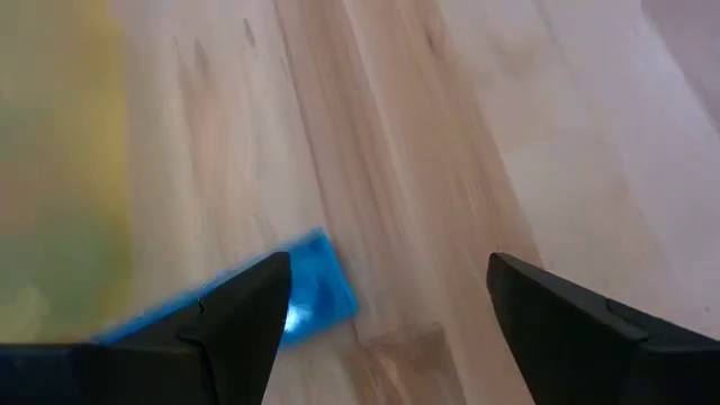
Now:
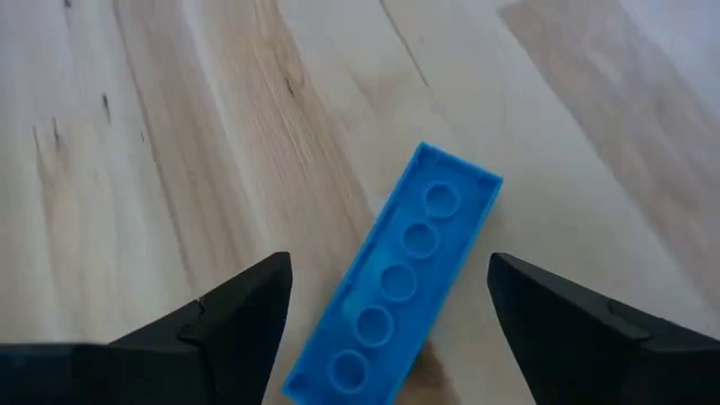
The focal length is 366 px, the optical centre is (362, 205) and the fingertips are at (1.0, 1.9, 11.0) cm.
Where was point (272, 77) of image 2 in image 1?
[415, 32]
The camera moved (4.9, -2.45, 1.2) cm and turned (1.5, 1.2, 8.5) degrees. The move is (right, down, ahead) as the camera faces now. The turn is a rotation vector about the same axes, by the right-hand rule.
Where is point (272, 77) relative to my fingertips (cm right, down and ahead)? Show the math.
In image 1: (415, 32)
Lens distortion: small
Corrected for the turn = (415, 32) rotated by (-1.5, -1.2, -8.5) degrees = (382, 39)
Shift in x = 382 - 272 = 110 px
Pixels from centre = 382 - 362 = 20 px
Depth = (focal length × move right - pixels from centre × move ahead) / shift = (366 × 4.9 - 20 × 1.2) / 110 = (1793.4 - 24) / 110 = 1769.4 / 110 = 16.1 cm
Right of the camera = (x - centre x) × depth / focal length = (272 - 362) × 16.1 / 366 = -4.0 cm
Down from the camera = (y - centre y) × depth / focal length = (77 - 205) × 16.1 / 366 = -5.6 cm
Offset = (right, down, depth) - fingertips = (-4.0, -5.6, 16.1) - (1.0, 1.9, 11.0) = (-5.0, -7.5, 5.1) cm
Between the fingers? no
